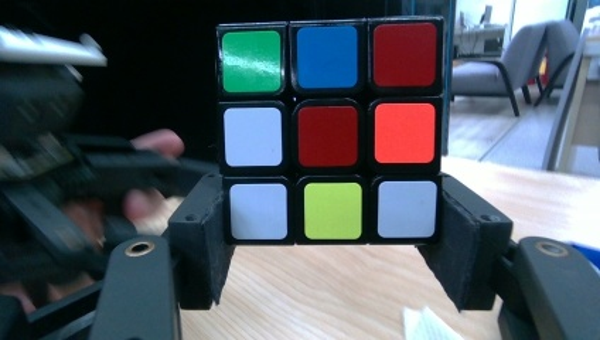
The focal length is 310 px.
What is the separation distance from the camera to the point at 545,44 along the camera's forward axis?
2.802 metres

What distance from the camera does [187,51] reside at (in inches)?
40.11

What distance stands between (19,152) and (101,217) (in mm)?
59

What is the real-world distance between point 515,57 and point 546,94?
0.660 m

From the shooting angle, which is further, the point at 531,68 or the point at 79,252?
the point at 531,68

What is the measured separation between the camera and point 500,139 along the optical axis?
227.0cm

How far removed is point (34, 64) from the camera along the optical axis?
0.125 m

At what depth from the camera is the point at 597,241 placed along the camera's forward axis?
27.6 cm

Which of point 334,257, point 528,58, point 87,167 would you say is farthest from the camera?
point 528,58

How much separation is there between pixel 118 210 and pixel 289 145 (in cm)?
14.6

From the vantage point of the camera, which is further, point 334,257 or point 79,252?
point 334,257

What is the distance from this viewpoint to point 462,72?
2757 mm

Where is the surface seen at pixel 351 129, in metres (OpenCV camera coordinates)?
(0.013, -0.010, 0.079)

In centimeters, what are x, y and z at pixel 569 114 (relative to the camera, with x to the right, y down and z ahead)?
(108.9, -22.5, 123.0)

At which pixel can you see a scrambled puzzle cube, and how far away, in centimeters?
[330,131], 7.9 centimeters

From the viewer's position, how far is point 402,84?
0.077 metres

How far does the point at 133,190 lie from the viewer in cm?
17.4

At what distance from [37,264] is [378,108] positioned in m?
0.143
